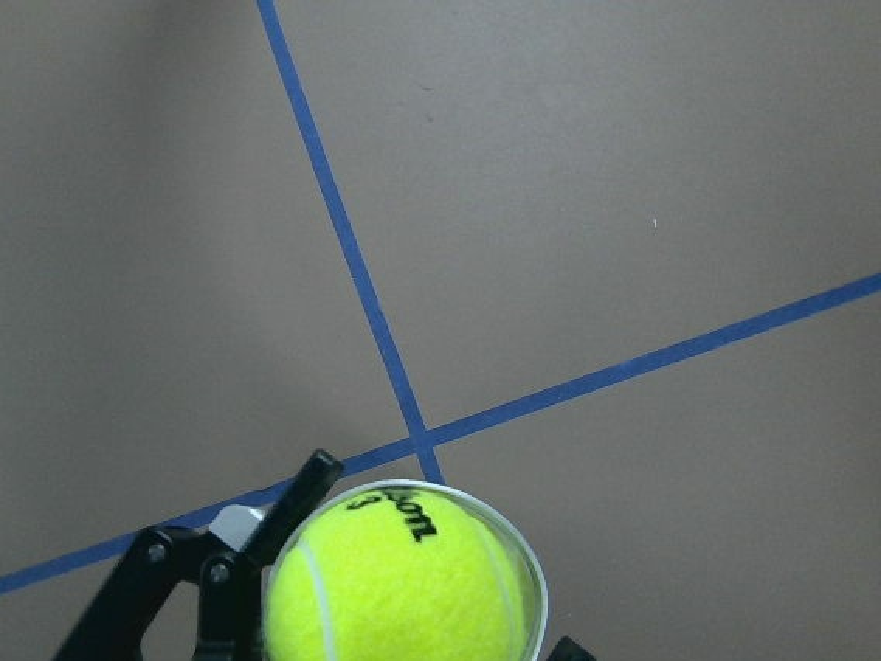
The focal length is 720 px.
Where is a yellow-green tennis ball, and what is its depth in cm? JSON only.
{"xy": [396, 624], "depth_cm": 17.1}
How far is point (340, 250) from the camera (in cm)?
43.8
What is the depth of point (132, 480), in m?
0.430
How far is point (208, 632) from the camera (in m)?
0.206
